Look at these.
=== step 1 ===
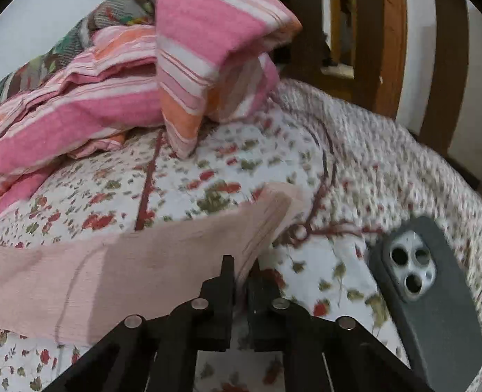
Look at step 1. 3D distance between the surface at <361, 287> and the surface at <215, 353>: 8.1 centimetres.
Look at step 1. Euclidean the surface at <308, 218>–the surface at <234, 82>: 23.9 centimetres.
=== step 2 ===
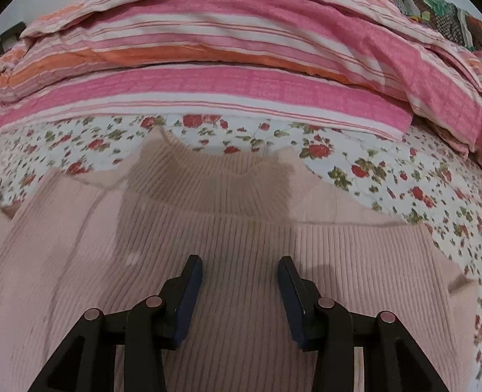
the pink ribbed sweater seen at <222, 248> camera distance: 12.3 centimetres.
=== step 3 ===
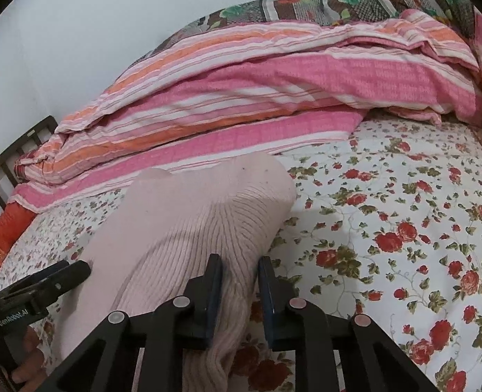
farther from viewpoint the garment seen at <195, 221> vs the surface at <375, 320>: The garment seen at <195, 221>.
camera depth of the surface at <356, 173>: 22.0 centimetres.
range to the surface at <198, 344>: 6.2 centimetres.
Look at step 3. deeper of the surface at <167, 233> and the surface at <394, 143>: The surface at <394, 143>.
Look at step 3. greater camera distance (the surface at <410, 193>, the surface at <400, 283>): The surface at <410, 193>.
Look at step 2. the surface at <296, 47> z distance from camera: 21.3 centimetres.
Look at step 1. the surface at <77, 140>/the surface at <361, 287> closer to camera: The surface at <361, 287>.
